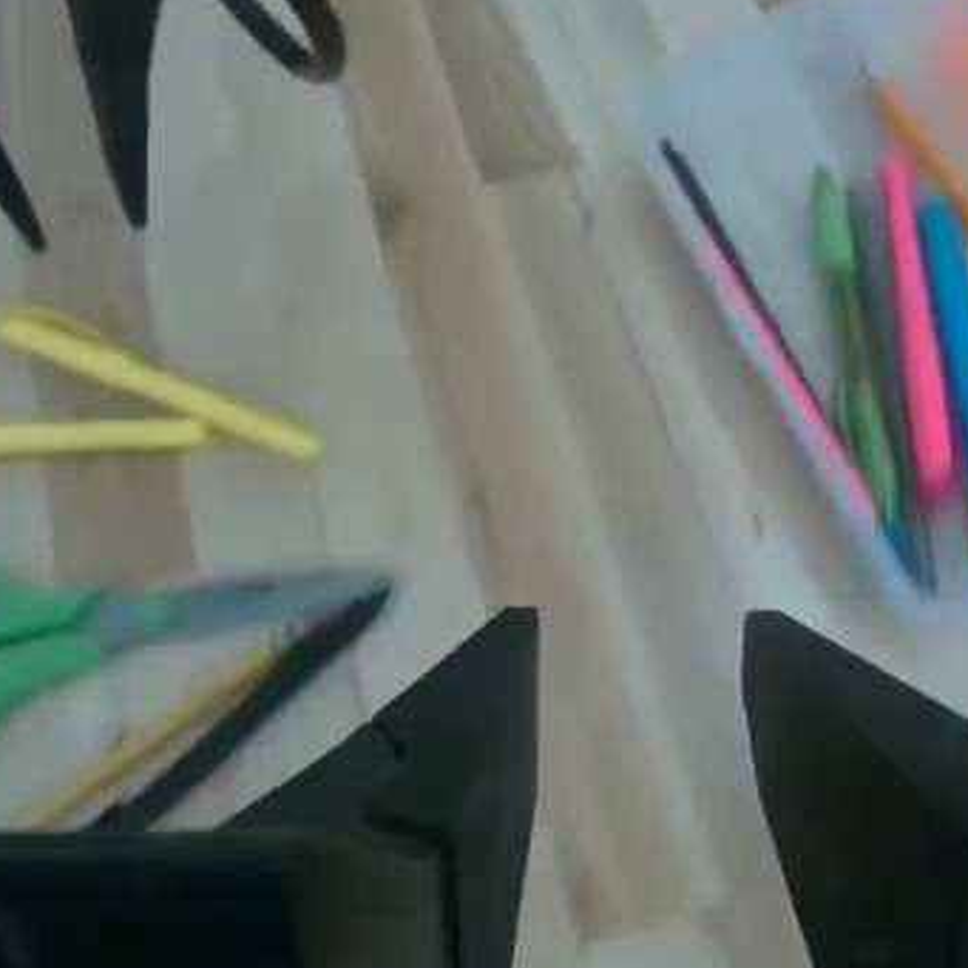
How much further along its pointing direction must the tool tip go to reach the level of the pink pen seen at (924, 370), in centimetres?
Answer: 19.7 cm
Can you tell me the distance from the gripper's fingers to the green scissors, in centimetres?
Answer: 25.6 cm
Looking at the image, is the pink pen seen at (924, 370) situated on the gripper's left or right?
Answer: Right
